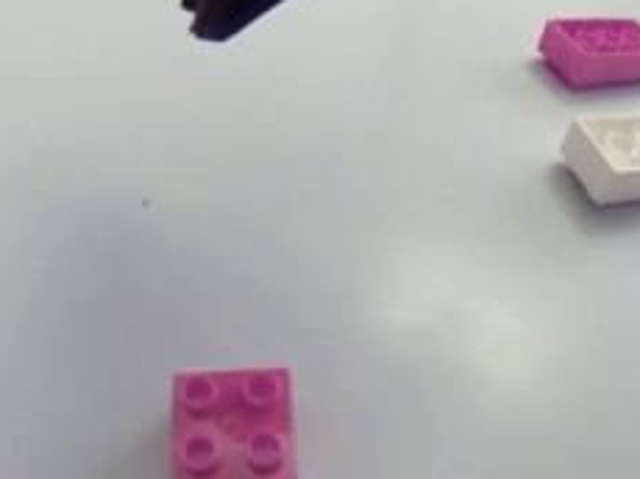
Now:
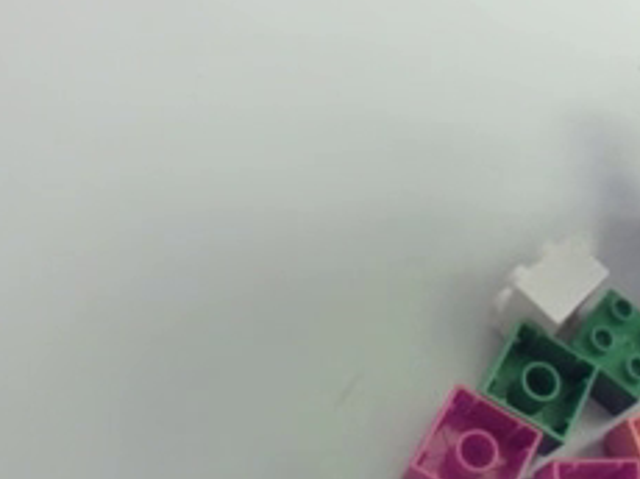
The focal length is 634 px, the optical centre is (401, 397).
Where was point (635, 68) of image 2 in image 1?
[136, 209]
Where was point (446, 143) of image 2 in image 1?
out of view
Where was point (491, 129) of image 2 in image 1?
out of view
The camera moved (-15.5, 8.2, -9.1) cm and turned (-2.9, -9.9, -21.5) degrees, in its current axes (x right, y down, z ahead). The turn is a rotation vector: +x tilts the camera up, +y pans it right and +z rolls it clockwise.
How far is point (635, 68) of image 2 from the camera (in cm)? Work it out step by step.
In image 1: (136, 209)
Lens distortion: too large to triangulate
Depth ≈ 29.8 cm
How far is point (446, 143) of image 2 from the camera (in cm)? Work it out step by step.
In image 1: out of view, so can't triangulate
Depth ≈ 25.7 cm
